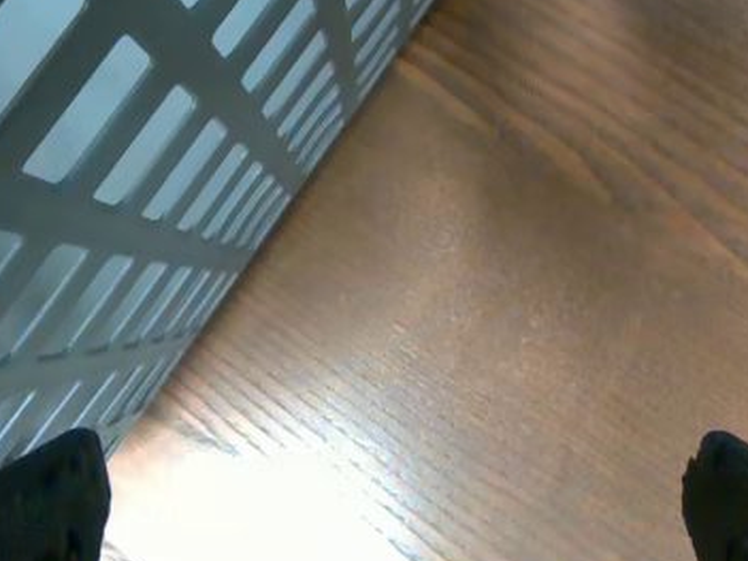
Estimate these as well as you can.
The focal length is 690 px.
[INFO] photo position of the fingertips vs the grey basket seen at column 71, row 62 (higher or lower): lower
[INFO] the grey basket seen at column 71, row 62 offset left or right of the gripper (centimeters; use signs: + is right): -5.2
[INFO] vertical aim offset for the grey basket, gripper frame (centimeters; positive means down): -4.6
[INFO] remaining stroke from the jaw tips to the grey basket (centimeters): 4.3
